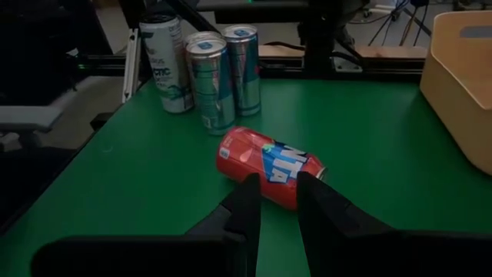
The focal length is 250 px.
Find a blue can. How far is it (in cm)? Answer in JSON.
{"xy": [240, 35], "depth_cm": 35.2}
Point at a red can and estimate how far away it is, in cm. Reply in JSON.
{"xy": [250, 154], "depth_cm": 27.2}
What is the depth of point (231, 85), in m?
0.363
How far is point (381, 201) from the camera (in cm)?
28.3
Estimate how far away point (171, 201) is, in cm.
30.4
